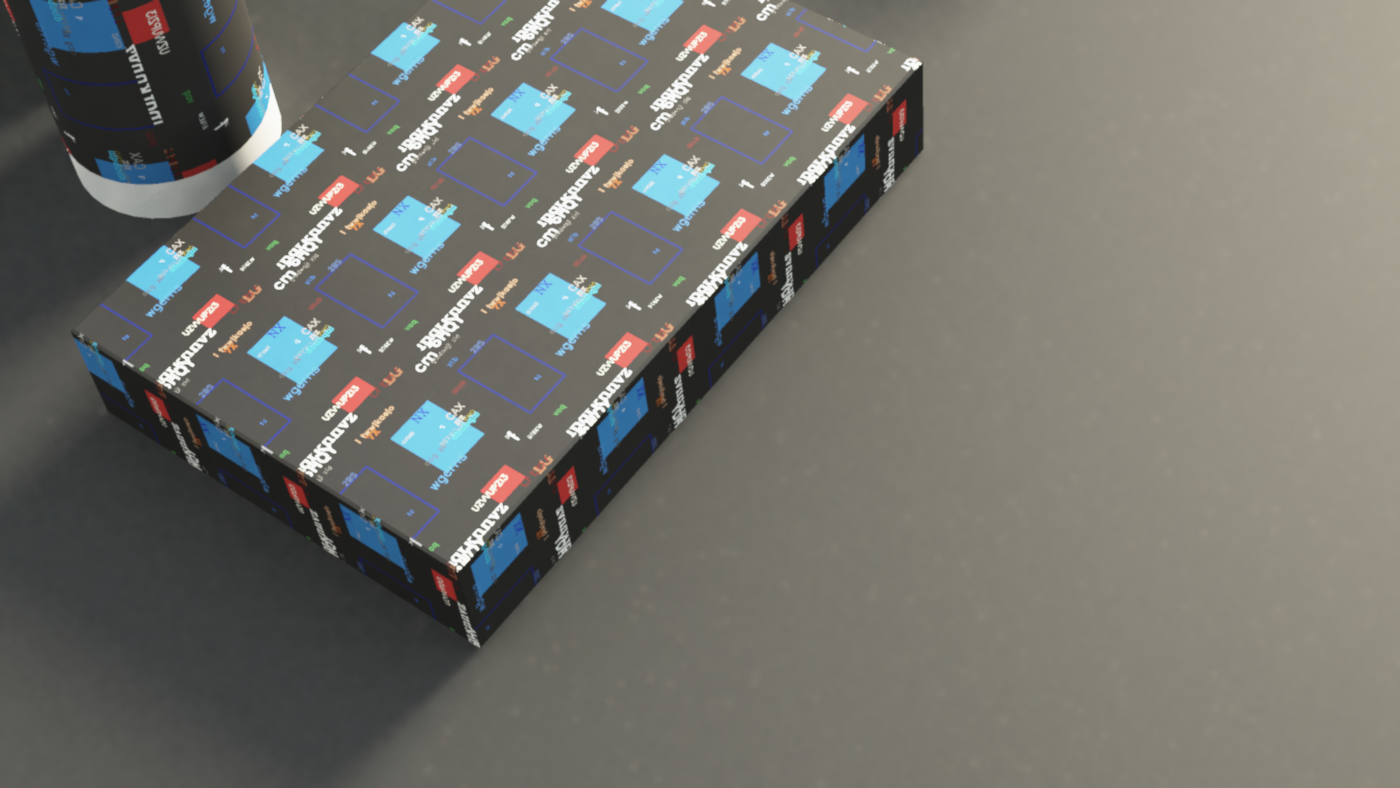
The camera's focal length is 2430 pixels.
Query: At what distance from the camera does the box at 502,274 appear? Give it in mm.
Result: 641 mm
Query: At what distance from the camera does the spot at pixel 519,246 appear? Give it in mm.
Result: 647 mm
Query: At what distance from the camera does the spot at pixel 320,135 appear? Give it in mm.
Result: 677 mm
